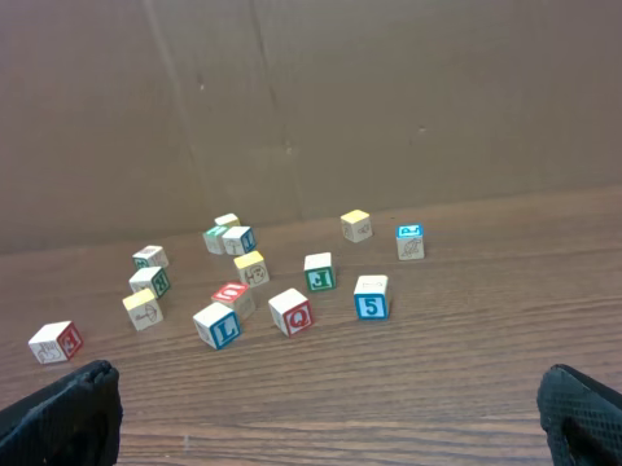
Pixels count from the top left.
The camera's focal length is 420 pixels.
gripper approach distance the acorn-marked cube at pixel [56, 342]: 0.26 m
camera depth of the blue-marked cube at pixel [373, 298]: 0.39 m
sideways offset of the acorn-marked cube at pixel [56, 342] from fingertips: left by 0.29 m
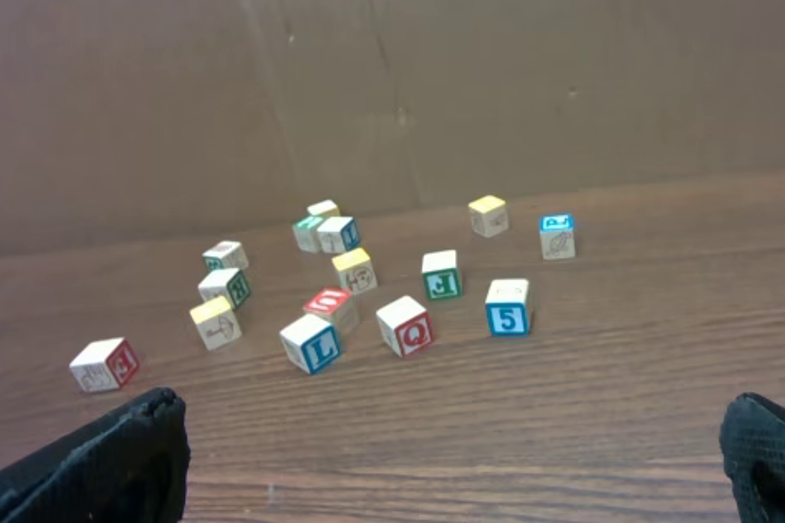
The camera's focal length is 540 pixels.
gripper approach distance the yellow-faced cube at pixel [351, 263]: 0.36 m
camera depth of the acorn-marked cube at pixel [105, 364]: 0.42 m
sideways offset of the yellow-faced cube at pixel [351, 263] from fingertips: left by 0.11 m
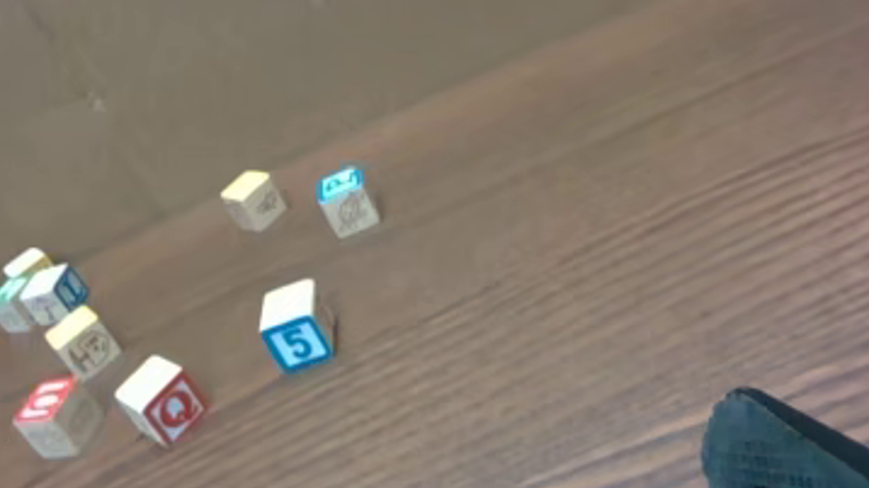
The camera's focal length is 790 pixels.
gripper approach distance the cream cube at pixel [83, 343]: 0.32 m
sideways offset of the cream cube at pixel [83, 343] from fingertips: left by 0.16 m
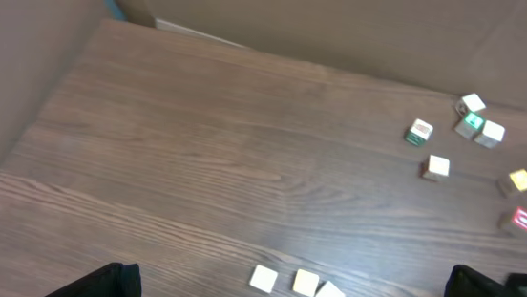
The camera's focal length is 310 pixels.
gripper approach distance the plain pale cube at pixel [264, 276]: 0.25 m
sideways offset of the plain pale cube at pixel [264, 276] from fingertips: left by 0.02 m
